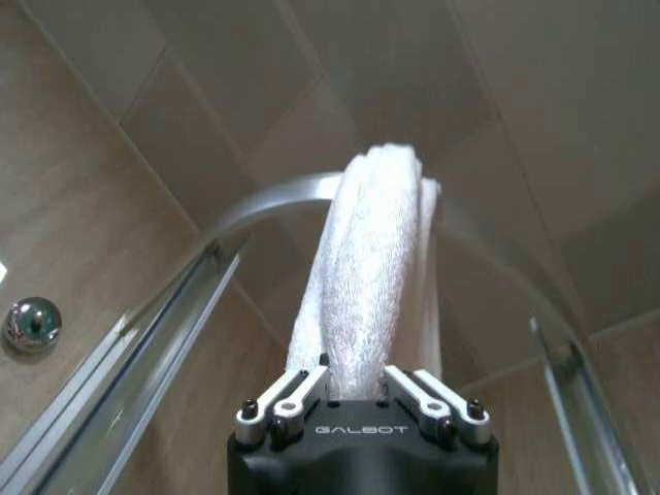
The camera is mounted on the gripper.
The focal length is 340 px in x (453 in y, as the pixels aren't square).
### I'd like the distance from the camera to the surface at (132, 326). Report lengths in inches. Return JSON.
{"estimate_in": 30.8}

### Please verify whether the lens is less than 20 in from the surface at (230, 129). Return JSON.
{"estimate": false}

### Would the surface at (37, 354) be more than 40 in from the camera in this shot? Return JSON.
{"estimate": false}

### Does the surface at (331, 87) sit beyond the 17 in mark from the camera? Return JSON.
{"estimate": true}

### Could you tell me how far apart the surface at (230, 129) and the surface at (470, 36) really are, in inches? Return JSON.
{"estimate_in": 24.0}

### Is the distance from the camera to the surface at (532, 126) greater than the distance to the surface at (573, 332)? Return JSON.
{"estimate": true}

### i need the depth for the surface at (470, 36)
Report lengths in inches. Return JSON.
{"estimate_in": 27.1}

